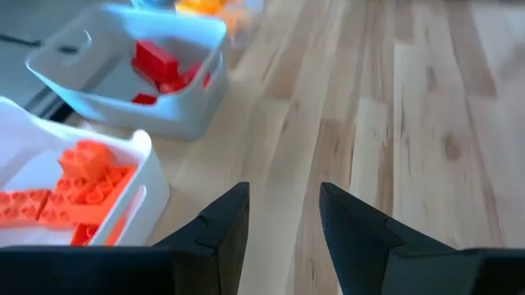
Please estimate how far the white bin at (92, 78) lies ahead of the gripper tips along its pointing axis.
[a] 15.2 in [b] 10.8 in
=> b
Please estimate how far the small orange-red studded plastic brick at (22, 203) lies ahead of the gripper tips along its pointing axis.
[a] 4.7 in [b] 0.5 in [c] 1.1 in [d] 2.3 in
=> a
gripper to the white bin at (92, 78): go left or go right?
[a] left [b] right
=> a
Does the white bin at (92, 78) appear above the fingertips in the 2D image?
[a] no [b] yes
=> b
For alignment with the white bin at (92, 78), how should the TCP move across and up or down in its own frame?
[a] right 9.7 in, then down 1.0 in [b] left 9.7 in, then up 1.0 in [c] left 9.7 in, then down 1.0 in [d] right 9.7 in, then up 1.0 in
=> b
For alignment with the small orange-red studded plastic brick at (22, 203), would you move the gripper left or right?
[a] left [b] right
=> a
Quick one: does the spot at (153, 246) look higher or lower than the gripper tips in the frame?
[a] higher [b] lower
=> b
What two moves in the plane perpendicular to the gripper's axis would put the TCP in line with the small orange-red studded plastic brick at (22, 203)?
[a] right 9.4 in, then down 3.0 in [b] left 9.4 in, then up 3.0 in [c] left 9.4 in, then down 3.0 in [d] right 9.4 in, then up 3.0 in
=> c
